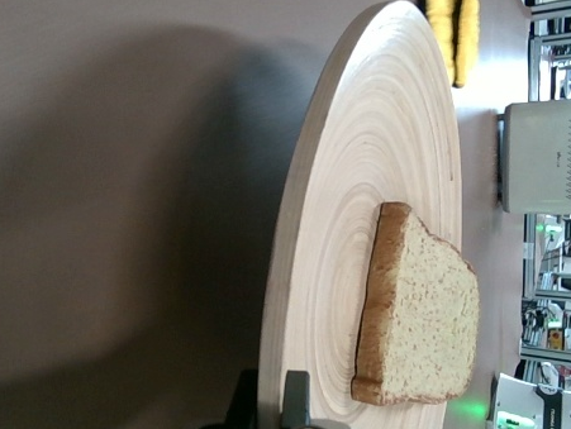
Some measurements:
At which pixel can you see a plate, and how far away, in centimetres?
339,177, 23.8 cm
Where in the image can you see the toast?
420,310
